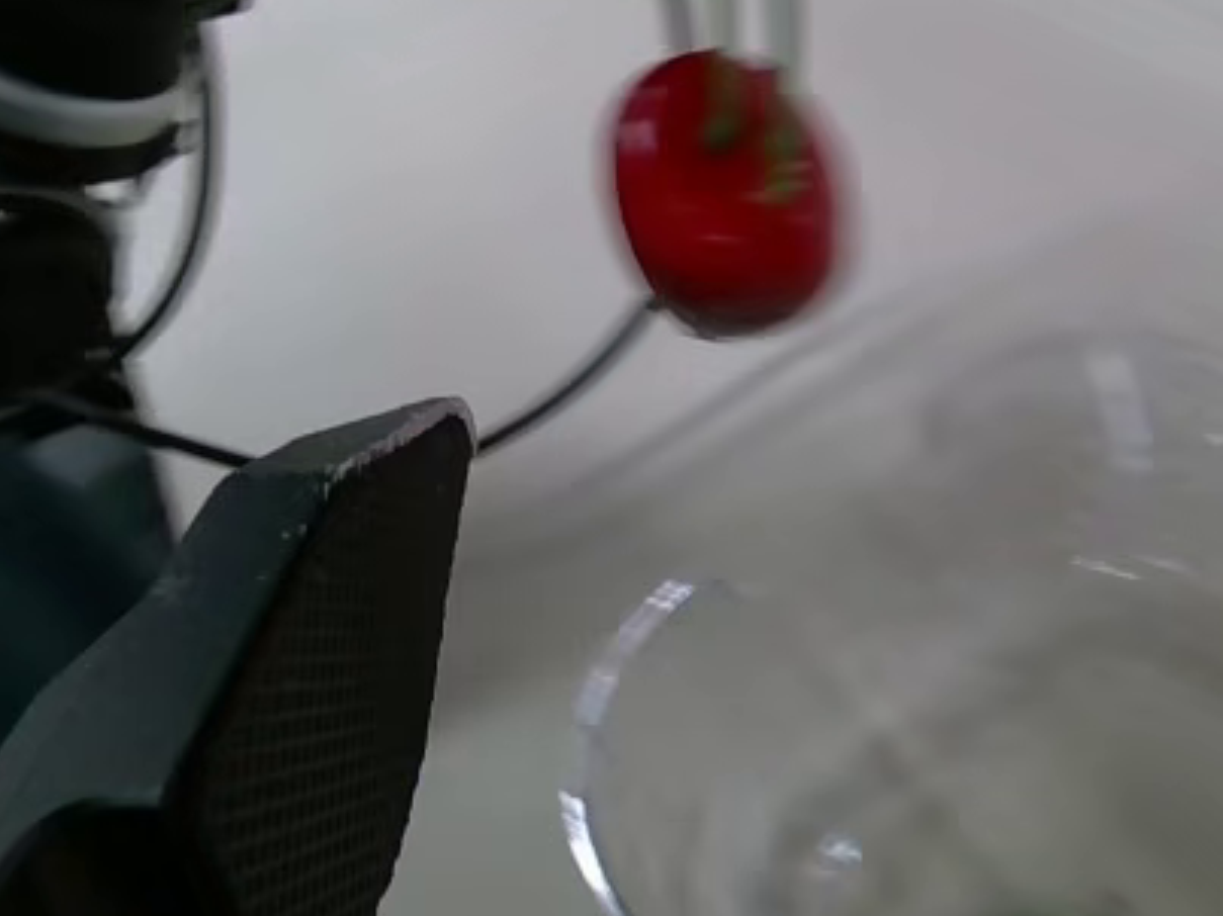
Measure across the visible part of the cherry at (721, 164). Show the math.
Actual size ≈ 3.0 cm
Edges: (706, 53), (746, 333)
Size in pixels = sqrt((746 - 706)^2 + (333 - 53)^2) = 283 px
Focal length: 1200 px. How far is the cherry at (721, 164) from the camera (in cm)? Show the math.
Distance = focal length * actual size / size in pixels = 1200 * 3.0 / 283 = 12.7 cm
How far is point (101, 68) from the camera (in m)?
0.260
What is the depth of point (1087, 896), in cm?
23.5
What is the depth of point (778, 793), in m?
0.267
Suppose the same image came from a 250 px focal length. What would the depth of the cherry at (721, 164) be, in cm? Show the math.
Distance = focal length * actual size / size in pixels = 250 * 3.0 / 283 = 2.7 cm
